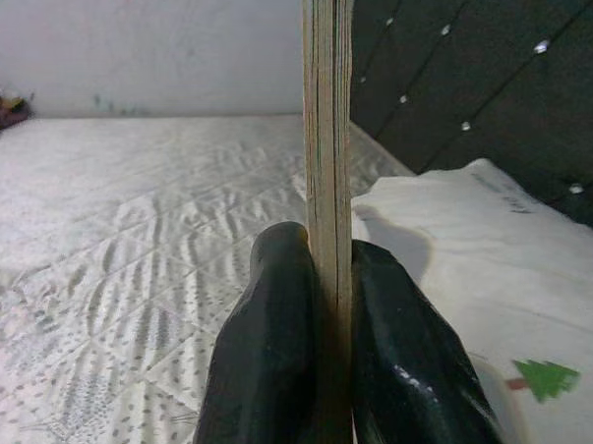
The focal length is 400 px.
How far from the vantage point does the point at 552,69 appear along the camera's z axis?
0.648 meters

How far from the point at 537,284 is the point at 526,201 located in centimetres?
19.2

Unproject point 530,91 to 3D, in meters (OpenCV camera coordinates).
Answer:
(0.406, -0.226, 0.691)

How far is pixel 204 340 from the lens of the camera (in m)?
0.548

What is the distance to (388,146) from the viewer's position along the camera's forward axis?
1.166 m

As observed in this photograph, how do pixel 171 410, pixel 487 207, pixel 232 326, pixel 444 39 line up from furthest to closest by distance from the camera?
pixel 444 39 → pixel 487 207 → pixel 171 410 → pixel 232 326

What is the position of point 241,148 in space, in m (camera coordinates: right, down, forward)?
(-0.159, -0.210, 1.150)

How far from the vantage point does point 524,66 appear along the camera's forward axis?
69.8cm

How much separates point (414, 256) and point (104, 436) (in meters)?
0.429

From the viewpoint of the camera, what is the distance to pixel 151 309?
1.944 feet

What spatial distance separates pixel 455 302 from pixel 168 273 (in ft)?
1.462

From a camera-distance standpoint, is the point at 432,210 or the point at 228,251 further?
the point at 228,251

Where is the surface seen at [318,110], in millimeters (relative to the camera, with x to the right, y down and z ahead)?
(4, -23, 84)

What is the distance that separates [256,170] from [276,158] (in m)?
0.100

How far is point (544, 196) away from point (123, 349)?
0.704 m

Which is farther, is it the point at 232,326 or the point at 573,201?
the point at 573,201

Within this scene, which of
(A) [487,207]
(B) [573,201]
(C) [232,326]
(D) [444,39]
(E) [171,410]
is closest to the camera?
(C) [232,326]

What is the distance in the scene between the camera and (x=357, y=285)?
75 millimetres

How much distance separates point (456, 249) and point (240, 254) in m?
0.371

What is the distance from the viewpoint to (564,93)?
24.87 inches

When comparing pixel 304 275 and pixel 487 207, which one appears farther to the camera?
pixel 487 207

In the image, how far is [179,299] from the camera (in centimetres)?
61.4

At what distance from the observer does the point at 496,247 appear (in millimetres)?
496
